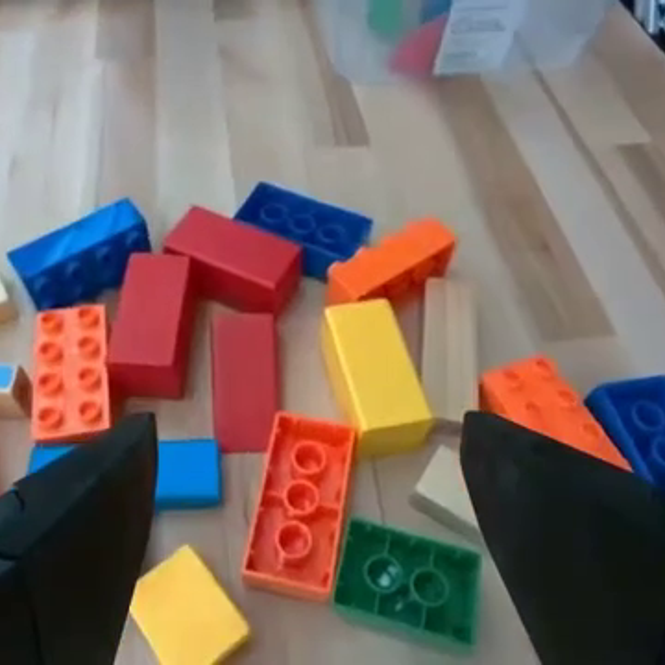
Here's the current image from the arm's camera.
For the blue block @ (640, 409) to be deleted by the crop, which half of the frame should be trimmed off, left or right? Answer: right
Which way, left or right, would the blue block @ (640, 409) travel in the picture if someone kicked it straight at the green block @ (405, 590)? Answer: left
